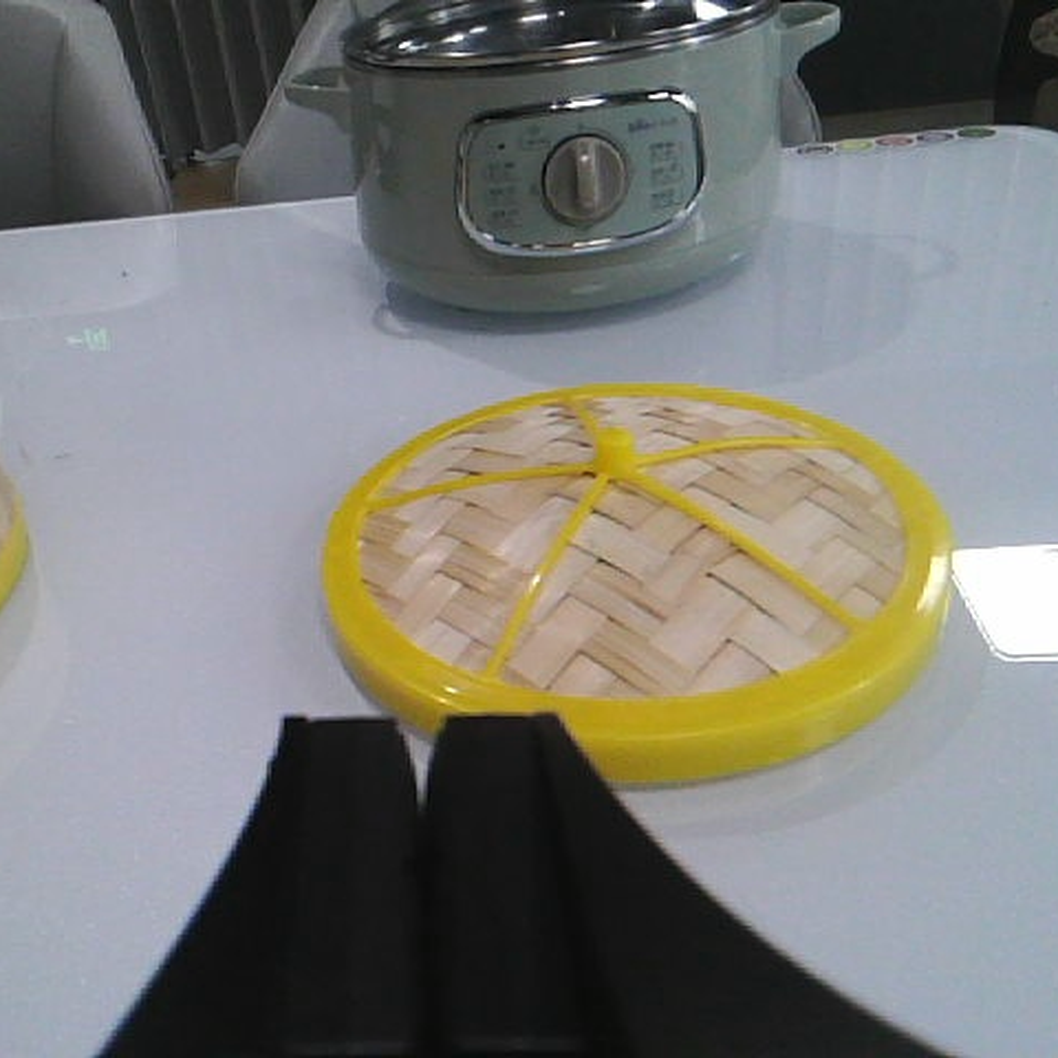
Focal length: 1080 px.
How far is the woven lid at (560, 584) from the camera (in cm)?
35.3
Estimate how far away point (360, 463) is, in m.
0.49
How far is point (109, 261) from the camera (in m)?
0.78
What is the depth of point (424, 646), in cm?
34.4
